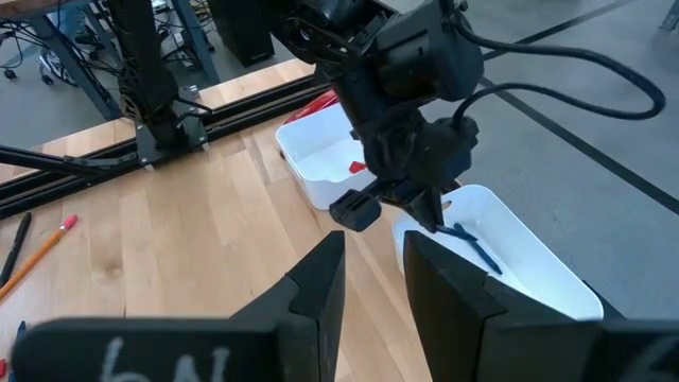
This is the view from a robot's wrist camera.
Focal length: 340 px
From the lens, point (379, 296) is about 44.1 cm away.
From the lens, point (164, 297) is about 46.9 cm away.
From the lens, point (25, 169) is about 67.0 cm away.
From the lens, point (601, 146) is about 172.8 cm away.
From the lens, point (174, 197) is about 59.0 cm away.
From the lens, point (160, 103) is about 56.5 cm away.
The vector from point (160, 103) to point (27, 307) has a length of 35.0 cm.
